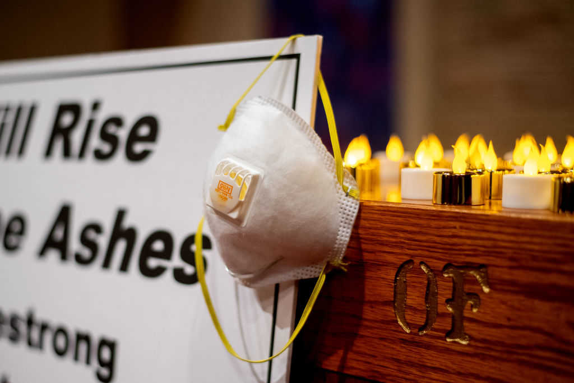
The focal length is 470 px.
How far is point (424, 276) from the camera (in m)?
0.311
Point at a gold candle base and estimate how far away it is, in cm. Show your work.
Position in the image: (458, 188)
Edges: (432, 188), (484, 189)
Size in the image = √((484 - 432)² + (189 - 188)²) = 52 px
Real size ≈ 3.6 cm
Depth = focal length × real size / size in the image = 470 × 3.6 / 52 = 32.5 cm
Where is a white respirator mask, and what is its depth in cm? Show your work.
Position in the image: (276, 198)
Edges: (268, 359), (289, 37)
Size in the image = √((289 - 268)² + (359 - 37)²) = 323 px
Real size ≈ 21.7 cm
Depth = focal length × real size / size in the image = 470 × 21.7 / 323 = 31.6 cm
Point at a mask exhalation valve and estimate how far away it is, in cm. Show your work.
Position in the image: (234, 189)
Edges: (231, 220), (236, 160)
Size in the image = √((236 - 231)² + (220 - 160)²) = 60 px
Real size ≈ 4.0 cm
Depth = focal length × real size / size in the image = 470 × 4.0 / 60 = 31.3 cm
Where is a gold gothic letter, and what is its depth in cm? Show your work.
Position in the image: (463, 297)
Edges: (456, 341), (468, 266)
Size in the image = √((468 - 456)² + (341 - 266)²) = 76 px
Real size ≈ 4.8 cm
Depth = focal length × real size / size in the image = 470 × 4.8 / 76 = 29.7 cm
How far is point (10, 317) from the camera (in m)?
0.485
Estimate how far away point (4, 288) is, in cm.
49.8
